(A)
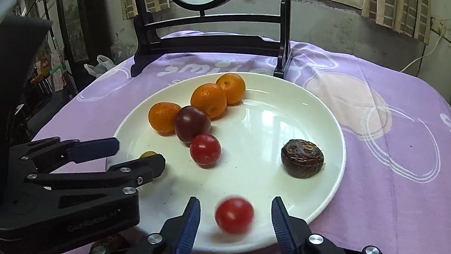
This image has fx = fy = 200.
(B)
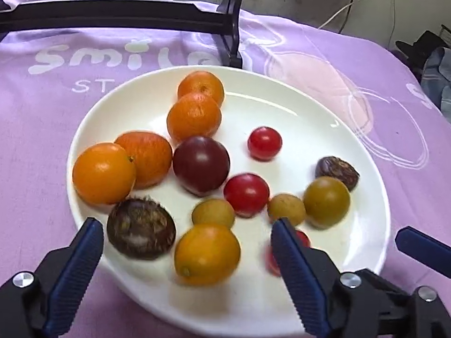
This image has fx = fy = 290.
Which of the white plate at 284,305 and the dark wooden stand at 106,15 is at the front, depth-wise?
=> white plate
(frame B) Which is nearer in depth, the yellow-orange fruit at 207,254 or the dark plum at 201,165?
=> yellow-orange fruit
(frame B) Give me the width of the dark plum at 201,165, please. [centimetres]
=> 4.0
